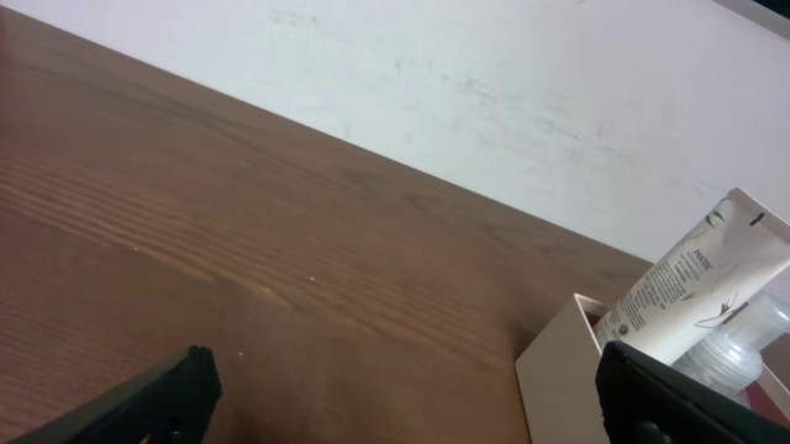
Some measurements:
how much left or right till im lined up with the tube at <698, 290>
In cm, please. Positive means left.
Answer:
-17.4
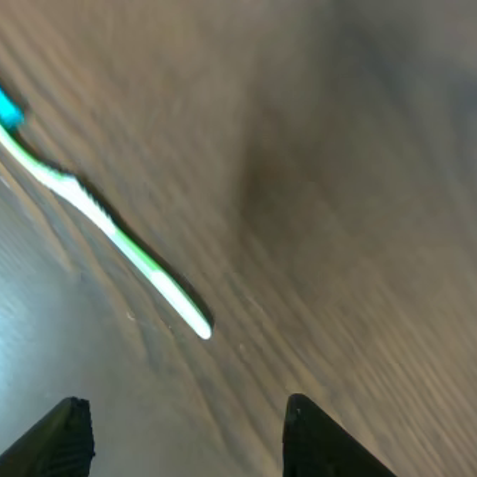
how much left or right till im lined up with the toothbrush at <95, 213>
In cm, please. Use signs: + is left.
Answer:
4.3
